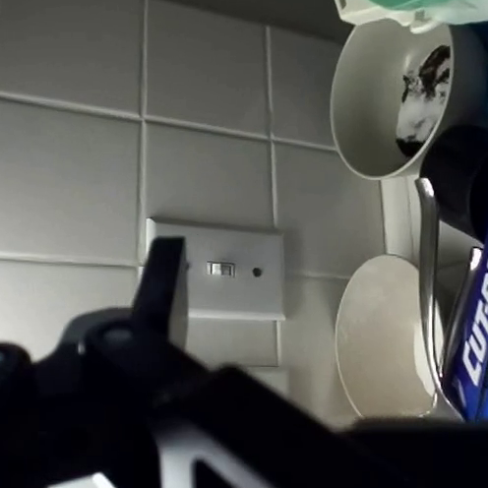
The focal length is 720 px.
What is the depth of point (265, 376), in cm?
53.0
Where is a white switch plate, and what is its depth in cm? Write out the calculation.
Pixel: (241, 295)
Opposite edges: (210, 317), (220, 227)
Span in the image = √((220 - 210)² + (317 - 227)²) = 91 px
Actual span ≈ 6.7 cm
Depth = focal length · actual span / span in the image = 720 · 6.7 / 91 = 53.0 cm
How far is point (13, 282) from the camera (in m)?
0.465
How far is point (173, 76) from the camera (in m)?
0.567
